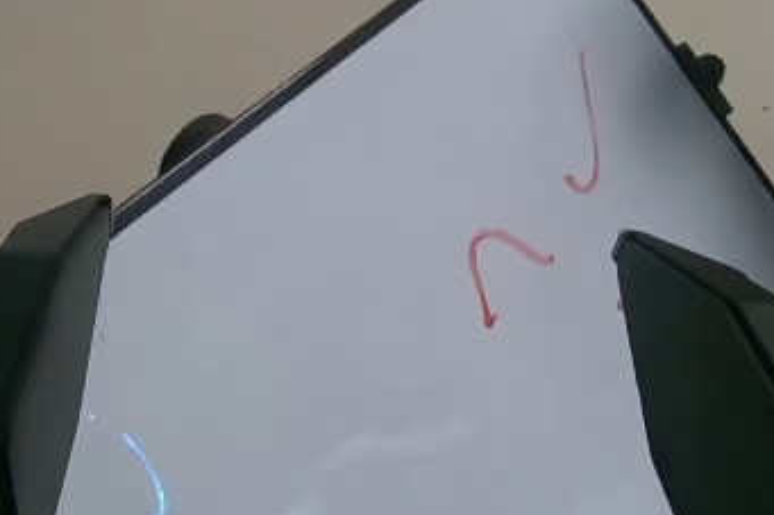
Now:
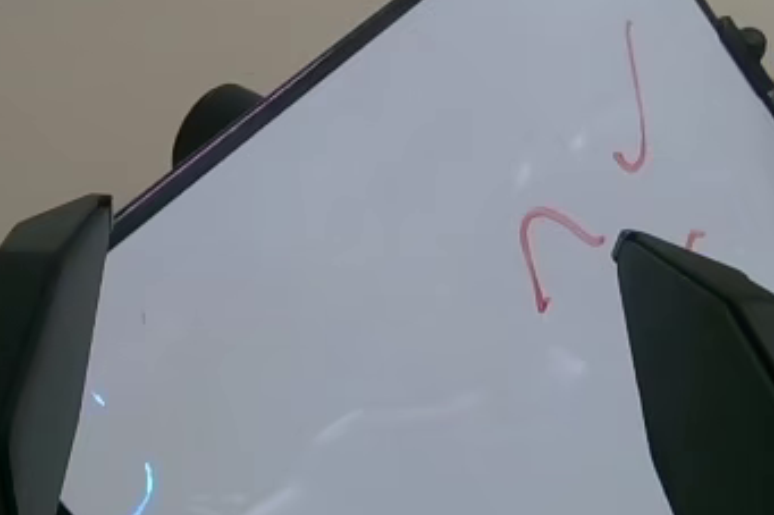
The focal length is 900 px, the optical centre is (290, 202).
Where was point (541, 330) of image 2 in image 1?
[488, 345]
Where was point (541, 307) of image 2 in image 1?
[488, 325]
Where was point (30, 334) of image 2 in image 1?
on the gripper
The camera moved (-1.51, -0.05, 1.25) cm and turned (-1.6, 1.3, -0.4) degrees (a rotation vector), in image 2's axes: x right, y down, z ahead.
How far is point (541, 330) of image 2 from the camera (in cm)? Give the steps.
In image 1: (488, 345)
Lens distortion: small
Corrected for the turn = (488, 345) rotated by (1.6, -1.3, 0.4) degrees = (465, 320)
Disparity in x = 465 - 541 = -76 px
Pixels from centre = 465 - 290 = 175 px
Depth = (focal length · move right - pixels from centre · move ahead) / disparity = (900 · (-1.51) - 175 · 1.25) / (-76) = (-1359 - 218.75) / (-76) = -1577.75 / (-76) = 20.8 cm
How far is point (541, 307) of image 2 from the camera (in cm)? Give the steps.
In image 1: (488, 325)
Lens distortion: small
Corrected for the turn = (488, 325) rotated by (1.6, -1.3, 0.4) degrees = (465, 300)
Disparity in x = 465 - 541 = -76 px
Pixels from centre = 465 - 290 = 175 px
Depth = (focal length · move right - pixels from centre · move ahead) / disparity = (900 · (-1.51) - 175 · 1.25) / (-76) = (-1359 - 218.75) / (-76) = -1577.75 / (-76) = 20.8 cm
